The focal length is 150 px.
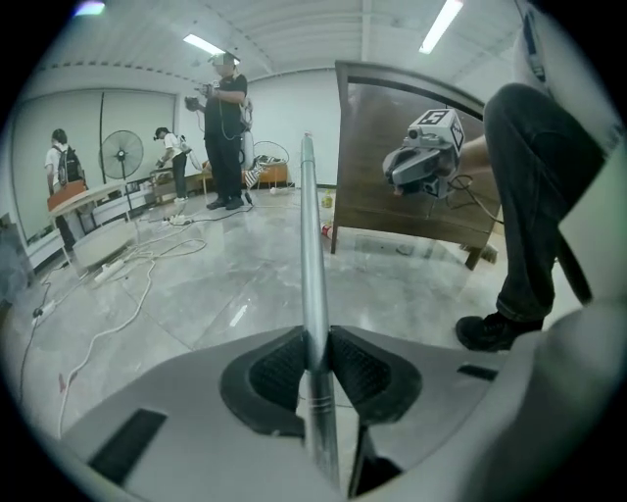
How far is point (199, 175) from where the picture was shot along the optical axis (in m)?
2.40

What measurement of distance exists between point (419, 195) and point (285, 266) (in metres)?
0.59

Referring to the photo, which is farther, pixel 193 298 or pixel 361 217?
pixel 361 217

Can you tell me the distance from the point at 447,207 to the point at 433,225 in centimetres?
9.7

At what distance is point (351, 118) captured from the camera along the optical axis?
399 mm

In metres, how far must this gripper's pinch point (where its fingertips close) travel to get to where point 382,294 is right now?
0.40

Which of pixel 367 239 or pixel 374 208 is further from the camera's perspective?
pixel 367 239

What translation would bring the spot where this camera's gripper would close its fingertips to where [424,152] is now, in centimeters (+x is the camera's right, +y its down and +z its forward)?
(16.6, -21.5, 7.4)

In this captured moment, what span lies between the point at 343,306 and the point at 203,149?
4.78 metres

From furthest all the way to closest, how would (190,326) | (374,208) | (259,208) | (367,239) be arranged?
(259,208)
(367,239)
(374,208)
(190,326)

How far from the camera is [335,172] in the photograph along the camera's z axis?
9.984ft

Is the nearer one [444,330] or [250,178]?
[444,330]

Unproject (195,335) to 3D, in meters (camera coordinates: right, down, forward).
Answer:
(-0.307, 0.212, 0.274)

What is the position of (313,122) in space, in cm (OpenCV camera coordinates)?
(-9.8, -278.9, 259.4)

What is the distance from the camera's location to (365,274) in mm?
540

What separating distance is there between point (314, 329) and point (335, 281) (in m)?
0.41

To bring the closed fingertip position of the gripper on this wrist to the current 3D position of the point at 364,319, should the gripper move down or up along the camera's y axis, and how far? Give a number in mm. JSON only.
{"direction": "down", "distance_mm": 129}

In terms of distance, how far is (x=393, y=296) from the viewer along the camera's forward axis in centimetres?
43.8

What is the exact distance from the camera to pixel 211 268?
1.702 ft

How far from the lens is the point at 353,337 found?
0.08 m

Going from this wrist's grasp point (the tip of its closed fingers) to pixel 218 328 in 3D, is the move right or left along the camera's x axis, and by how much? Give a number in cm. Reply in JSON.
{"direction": "left", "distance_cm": 25.9}

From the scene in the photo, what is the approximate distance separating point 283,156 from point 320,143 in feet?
3.00

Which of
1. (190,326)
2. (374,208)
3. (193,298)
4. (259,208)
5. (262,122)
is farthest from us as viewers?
(262,122)

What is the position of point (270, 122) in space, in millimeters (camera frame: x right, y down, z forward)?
(-1105, -2991, 2691)

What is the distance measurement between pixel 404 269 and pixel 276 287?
0.51 metres

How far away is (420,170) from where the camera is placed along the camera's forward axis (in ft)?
0.60

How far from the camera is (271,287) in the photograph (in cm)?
45.5
